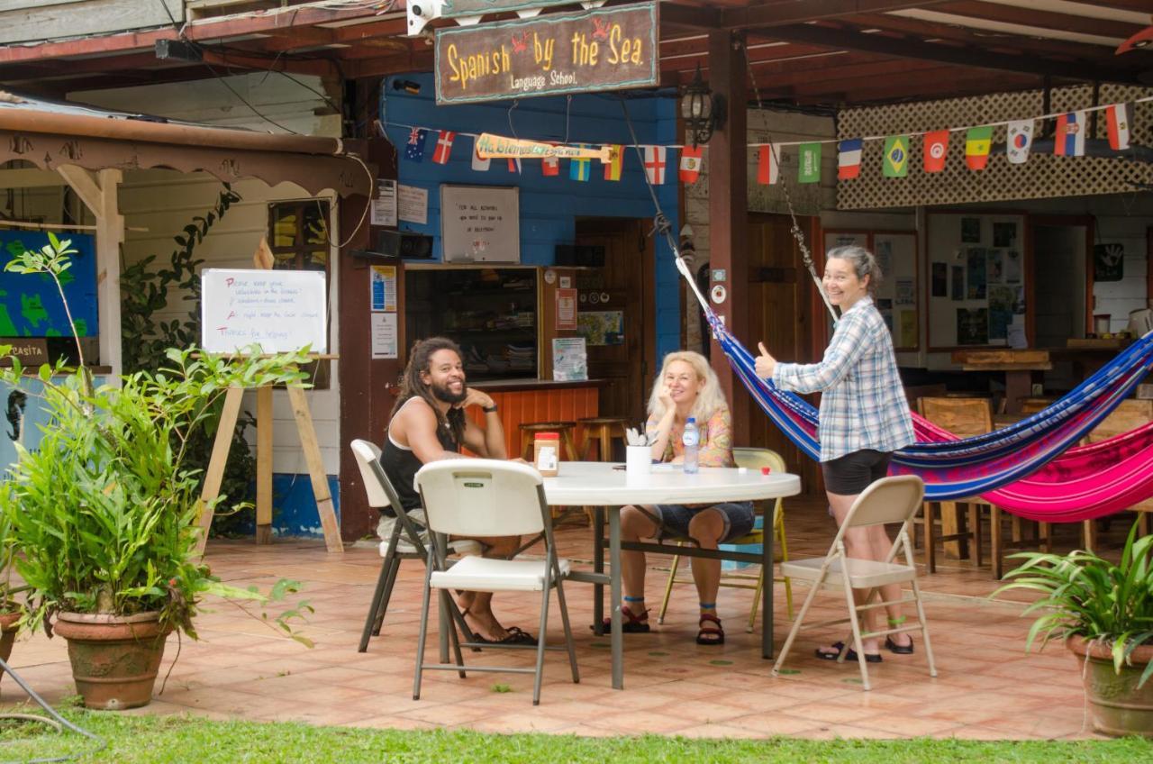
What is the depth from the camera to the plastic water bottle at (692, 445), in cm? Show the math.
Edges: (690, 416), (690, 473)
Physical size across the view ≈ 20.8 cm
Size in the image = 473 - 416 = 57 px
Focal length ≈ 1610 px
Distance from the camera = focal length * physical size / size in the image = 1610 * 20.8 / 57 = 587.5 cm
